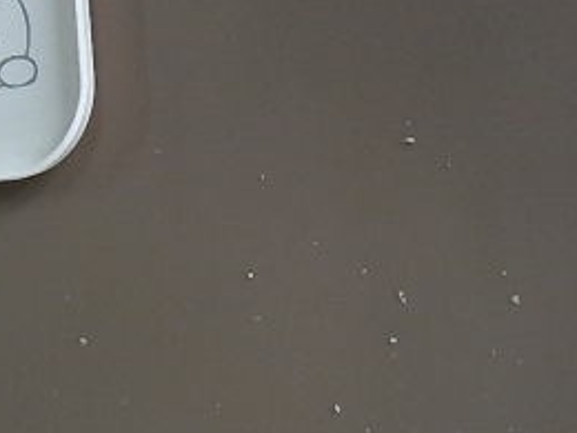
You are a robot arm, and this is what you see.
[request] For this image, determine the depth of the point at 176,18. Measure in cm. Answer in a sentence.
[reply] I'd estimate 36.5cm.
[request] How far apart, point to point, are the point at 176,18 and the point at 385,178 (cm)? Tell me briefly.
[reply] Around 9.6cm.
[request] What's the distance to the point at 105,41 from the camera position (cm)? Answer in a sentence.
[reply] I'd estimate 37.7cm.
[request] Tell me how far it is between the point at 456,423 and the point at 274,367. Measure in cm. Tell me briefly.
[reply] ~6.4cm
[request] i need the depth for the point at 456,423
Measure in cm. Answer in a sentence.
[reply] The camera is 33.2cm from the point at 456,423.
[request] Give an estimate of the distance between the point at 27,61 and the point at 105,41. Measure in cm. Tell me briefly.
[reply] Roughly 3.5cm.
